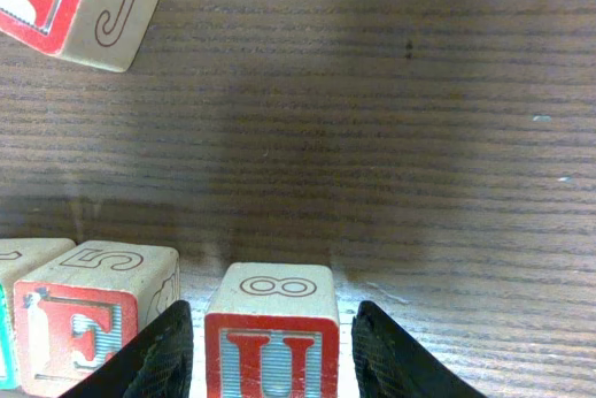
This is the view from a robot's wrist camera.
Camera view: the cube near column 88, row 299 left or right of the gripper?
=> Left
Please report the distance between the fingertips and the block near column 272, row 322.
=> Approx. 1.6 cm
